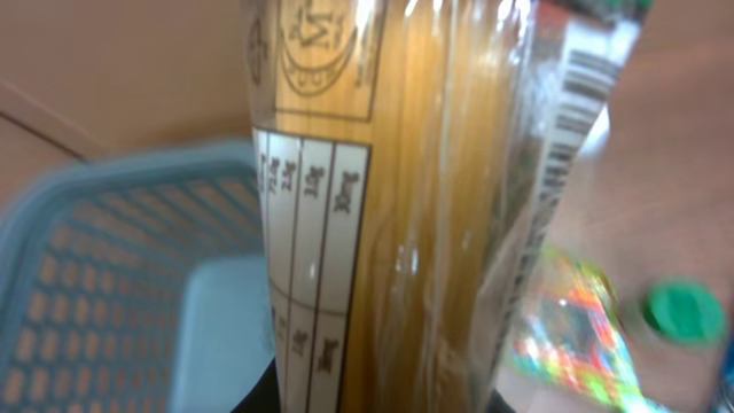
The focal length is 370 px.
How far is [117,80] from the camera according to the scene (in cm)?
53.0

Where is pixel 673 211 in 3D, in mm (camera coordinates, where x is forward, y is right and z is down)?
(506, 420, 6)

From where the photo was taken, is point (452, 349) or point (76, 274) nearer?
point (452, 349)

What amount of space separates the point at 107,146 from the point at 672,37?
37.90 inches

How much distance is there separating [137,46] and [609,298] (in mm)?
700

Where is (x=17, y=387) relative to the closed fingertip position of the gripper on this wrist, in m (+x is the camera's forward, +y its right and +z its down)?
(0.248, -0.324, 0.133)

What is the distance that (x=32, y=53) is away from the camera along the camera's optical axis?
474mm

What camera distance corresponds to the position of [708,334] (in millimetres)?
382

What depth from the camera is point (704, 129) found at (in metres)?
0.54

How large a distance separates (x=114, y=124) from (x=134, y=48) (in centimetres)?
18.4

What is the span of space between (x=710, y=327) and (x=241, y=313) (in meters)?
0.56

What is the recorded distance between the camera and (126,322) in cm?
45.8

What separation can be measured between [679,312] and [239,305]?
543mm

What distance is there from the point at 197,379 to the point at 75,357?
0.16 metres

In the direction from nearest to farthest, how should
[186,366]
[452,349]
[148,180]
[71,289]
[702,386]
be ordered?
1. [452,349]
2. [148,180]
3. [71,289]
4. [702,386]
5. [186,366]

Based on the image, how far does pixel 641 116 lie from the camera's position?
1.852ft

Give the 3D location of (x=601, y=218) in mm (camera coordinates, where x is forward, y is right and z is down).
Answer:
(521, 329, 16)

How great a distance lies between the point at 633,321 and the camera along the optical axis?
46.7cm

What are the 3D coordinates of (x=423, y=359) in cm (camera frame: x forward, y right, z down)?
(6.3, 0.9, 2.6)

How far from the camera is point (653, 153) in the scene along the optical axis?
1.774ft

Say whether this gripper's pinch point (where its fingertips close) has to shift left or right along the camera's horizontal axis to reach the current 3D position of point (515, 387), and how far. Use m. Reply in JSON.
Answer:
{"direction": "right", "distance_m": 0.187}

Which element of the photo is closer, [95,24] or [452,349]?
[452,349]

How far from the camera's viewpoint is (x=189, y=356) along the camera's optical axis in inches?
20.85

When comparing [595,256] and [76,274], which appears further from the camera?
[595,256]

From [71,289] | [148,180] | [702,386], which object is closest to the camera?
[148,180]

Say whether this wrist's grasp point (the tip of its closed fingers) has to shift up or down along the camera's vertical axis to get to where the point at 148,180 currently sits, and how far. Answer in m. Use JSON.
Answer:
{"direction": "up", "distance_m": 0.059}

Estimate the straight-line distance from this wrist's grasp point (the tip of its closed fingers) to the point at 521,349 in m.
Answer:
0.46
